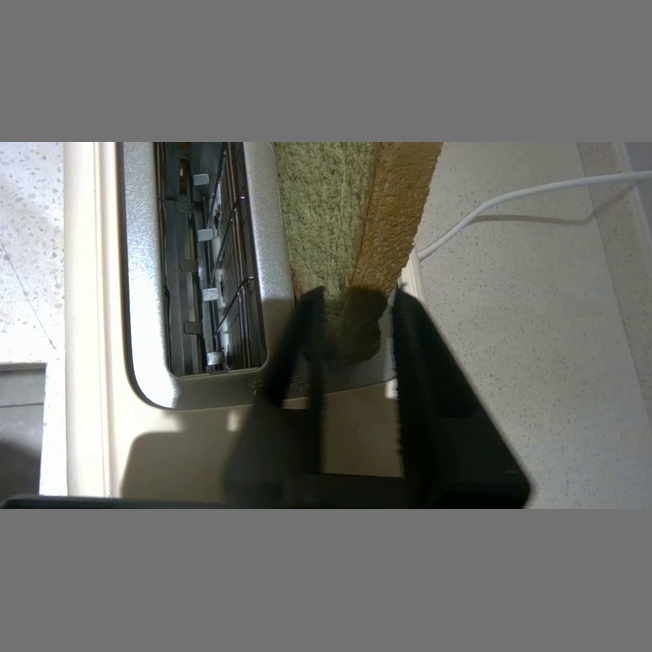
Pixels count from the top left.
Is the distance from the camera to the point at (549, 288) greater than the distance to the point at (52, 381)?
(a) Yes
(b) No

(a)

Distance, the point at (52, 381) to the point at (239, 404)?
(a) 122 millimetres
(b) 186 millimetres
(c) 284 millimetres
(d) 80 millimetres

(b)

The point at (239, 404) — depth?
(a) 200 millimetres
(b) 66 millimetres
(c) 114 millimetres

(c)

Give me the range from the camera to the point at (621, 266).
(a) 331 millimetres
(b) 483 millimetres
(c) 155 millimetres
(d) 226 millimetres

(b)

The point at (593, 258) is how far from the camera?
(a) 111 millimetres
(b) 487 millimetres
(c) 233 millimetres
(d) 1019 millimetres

(b)

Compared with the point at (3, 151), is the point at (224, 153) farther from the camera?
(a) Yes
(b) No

(b)

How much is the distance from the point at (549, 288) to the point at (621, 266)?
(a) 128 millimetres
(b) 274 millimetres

(a)

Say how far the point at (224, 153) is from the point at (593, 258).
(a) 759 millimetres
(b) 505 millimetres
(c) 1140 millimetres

(b)

